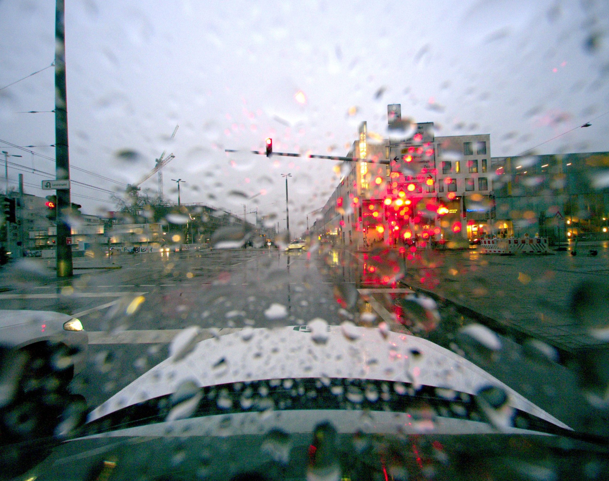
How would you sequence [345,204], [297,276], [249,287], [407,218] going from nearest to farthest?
1. [249,287]
2. [297,276]
3. [407,218]
4. [345,204]

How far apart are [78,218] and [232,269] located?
718 centimetres

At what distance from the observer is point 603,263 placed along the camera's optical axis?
9118mm

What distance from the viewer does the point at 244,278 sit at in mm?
8935

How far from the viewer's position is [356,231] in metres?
50.8

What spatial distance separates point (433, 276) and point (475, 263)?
426cm

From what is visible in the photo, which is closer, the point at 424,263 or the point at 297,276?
the point at 297,276

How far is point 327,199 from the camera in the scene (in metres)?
56.1

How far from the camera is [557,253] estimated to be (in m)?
14.5

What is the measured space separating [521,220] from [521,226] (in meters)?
0.42

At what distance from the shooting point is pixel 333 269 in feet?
185

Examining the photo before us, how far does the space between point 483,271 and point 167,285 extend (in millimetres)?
11780

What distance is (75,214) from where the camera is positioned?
10.5 metres

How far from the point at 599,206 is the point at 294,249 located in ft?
230

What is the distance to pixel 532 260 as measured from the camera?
14703 mm

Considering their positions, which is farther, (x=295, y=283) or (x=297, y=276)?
(x=297, y=276)

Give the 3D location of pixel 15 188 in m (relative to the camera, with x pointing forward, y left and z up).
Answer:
(9.31, 11.97, 2.03)

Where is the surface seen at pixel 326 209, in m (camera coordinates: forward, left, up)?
(56.53, -4.38, 7.17)

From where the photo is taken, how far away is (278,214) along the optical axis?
39665 mm

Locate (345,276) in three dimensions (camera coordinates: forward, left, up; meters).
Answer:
(55.69, -8.96, -8.88)

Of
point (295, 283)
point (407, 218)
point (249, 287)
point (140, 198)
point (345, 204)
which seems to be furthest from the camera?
point (140, 198)

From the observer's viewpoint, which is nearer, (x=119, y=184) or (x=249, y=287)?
(x=249, y=287)

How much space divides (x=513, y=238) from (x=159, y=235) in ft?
270
